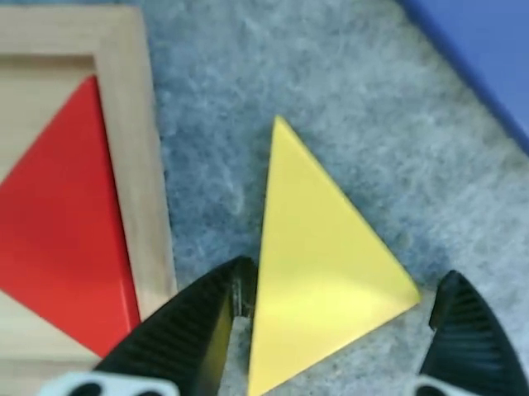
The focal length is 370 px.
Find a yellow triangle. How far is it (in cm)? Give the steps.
Pixel: (333, 284)
Endpoints: (261, 256), (403, 270)
Span in pixels = sqrt((403 - 261)**2 + (270 - 256)**2) = 143 px
Physical span ~ 4.1 cm
Distance = focal length * physical span / span in pixels = 370 * 4.1 / 143 = 10.6 cm
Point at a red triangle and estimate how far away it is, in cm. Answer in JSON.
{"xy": [64, 267], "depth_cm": 10.6}
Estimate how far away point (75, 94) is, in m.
0.087
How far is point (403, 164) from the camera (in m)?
0.103
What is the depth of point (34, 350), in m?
0.129
